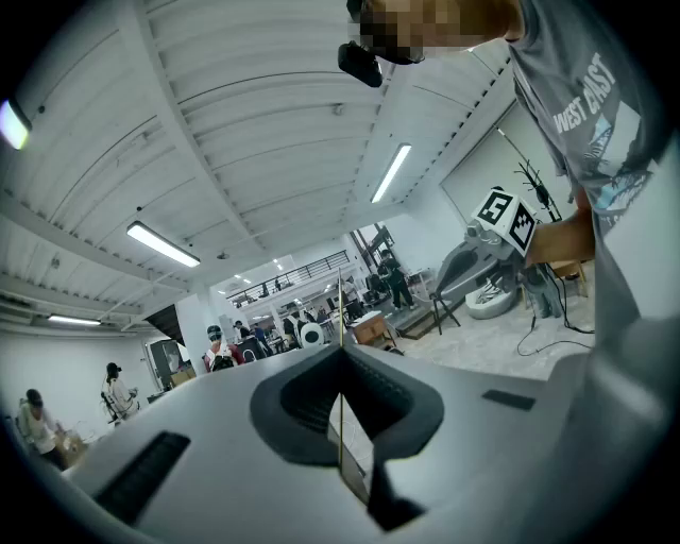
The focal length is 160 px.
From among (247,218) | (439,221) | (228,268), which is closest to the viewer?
(247,218)

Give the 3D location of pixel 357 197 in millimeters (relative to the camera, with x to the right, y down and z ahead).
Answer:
(307, -1446, 2997)

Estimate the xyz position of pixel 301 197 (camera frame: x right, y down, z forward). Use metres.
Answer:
(-0.627, -1.129, 2.307)

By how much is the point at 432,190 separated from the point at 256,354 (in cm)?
551.1

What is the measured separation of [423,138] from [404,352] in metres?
3.642

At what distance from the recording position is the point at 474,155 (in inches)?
87.77

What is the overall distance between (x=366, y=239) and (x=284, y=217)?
12.559 ft

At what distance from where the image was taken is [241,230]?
2.015m

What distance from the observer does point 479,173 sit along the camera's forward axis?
233.9 centimetres

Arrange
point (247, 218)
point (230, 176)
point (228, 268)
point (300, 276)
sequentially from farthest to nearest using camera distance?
point (300, 276)
point (228, 268)
point (247, 218)
point (230, 176)

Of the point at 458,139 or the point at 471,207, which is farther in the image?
the point at 471,207

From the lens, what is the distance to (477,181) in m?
2.456

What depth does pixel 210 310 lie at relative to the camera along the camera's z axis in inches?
107.04

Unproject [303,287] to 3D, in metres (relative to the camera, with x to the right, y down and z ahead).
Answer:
(-1.319, 0.588, 5.375)

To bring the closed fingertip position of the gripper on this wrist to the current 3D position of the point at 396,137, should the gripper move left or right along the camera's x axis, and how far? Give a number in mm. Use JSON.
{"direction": "right", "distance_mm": 770}

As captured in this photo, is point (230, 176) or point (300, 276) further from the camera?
point (300, 276)

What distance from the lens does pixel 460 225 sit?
3.153 metres

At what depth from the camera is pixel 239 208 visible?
1.877m

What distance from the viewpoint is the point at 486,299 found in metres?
2.098

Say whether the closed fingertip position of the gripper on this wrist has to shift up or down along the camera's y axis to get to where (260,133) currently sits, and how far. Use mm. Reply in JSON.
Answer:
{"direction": "up", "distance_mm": 1319}

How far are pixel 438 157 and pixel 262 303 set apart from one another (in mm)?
6226

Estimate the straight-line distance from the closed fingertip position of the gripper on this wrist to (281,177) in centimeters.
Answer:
219.5

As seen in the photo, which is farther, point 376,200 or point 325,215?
point 325,215

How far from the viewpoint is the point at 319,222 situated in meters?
3.320

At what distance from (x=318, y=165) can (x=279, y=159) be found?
524 millimetres

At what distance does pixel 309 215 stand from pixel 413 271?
12.853 ft

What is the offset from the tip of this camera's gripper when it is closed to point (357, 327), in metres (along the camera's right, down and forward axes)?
(0.281, 1.018, 2.764)
